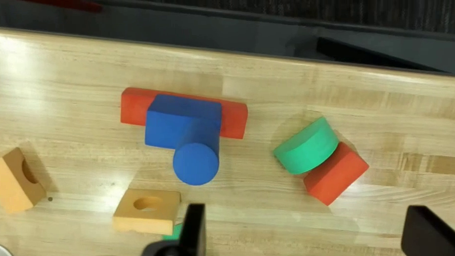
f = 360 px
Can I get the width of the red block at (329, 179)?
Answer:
44 millimetres
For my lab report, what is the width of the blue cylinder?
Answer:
35 millimetres
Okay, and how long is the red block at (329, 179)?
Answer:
76 millimetres
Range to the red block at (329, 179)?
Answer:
469 millimetres
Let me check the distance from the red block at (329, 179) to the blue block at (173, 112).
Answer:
223 millimetres
